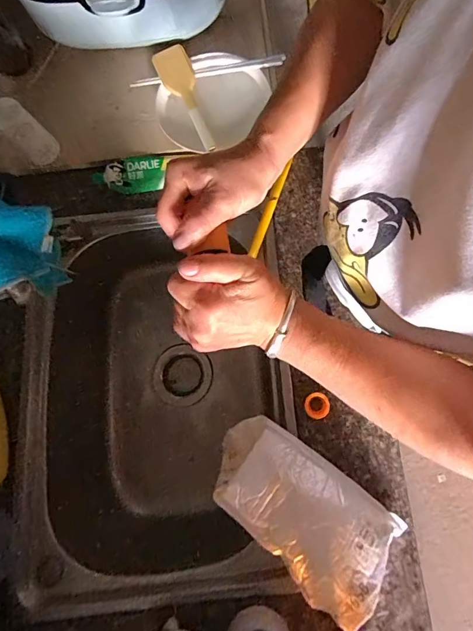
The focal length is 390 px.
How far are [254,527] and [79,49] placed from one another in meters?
0.758

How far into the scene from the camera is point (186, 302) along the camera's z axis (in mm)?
299

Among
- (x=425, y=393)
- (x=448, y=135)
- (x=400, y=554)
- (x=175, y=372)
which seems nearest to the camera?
(x=448, y=135)

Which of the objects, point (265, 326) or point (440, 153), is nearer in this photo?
point (440, 153)

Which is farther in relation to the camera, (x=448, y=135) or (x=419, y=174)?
(x=419, y=174)

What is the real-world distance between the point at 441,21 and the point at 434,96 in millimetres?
37

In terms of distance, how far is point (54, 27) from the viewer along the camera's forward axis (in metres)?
0.568

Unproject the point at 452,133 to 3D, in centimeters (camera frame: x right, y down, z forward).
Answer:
(12.3, -10.3, 19.3)

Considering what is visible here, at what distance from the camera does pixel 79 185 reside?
2.087 ft

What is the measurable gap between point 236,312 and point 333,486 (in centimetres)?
32.8

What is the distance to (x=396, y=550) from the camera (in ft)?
1.764

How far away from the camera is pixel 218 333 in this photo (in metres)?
0.303

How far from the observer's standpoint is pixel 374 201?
0.894 feet

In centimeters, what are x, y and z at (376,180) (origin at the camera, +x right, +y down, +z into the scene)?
(10.3, -10.0, 26.1)

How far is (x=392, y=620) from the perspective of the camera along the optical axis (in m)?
0.528

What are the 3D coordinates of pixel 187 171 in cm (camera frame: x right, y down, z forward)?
(-3.6, -11.4, 29.1)

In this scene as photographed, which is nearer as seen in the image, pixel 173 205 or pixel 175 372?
pixel 173 205

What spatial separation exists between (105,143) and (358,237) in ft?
1.649

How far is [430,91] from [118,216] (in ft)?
1.704

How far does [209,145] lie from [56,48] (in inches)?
13.13

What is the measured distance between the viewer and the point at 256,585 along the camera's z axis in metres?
0.554

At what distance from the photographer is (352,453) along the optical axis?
1.815 ft

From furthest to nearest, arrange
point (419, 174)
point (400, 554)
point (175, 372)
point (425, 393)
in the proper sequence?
point (175, 372) > point (400, 554) > point (425, 393) > point (419, 174)
